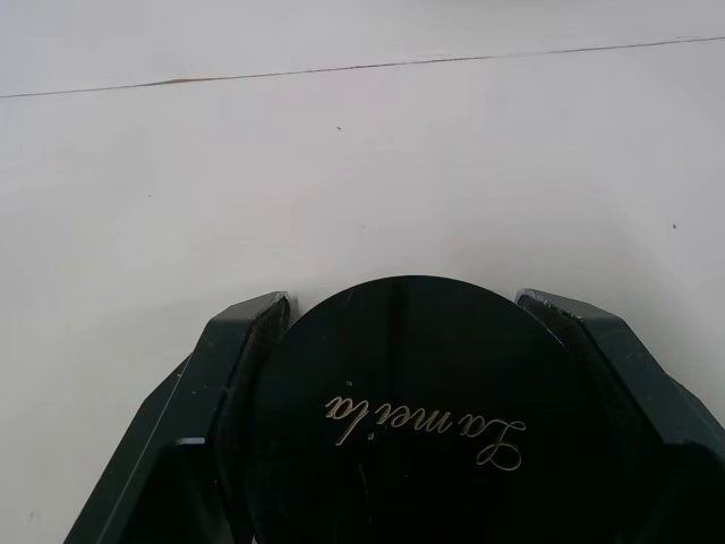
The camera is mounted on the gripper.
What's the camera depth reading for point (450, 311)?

0.077 metres

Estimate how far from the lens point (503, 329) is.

0.074 metres

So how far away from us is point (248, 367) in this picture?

0.073 metres

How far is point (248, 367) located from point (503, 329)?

0.043 metres

